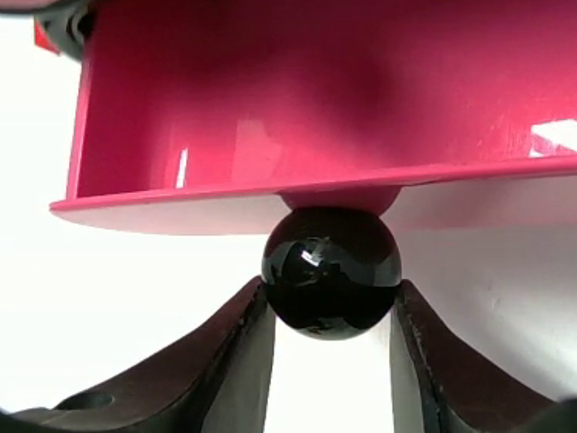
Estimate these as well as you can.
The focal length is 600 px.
Prompt: For this image, is the pulled-out pink drawer near (482, 79) less than 0.1 metres away from the camera? True or false?
Response: False.

Prompt: Distance from the spot at pixel (210, 264) to the pulled-out pink drawer near (482, 79) (m)? A rough figure will do.
Response: 0.18 metres.

Prompt: What is the true 3D distance from the spot at pixel (262, 165) to the spot at pixel (2, 0) (m)? A rough figure will do.
Response: 0.08 metres.

Prompt: what is distance of the spot at pixel (242, 204) to the camera
I need it in m. A rough figure will do.
Response: 0.14 metres.

Prompt: Any idea how far the spot at pixel (374, 148) is from the spot at pixel (310, 213) (m)? A rough figure will do.
Response: 0.03 metres.

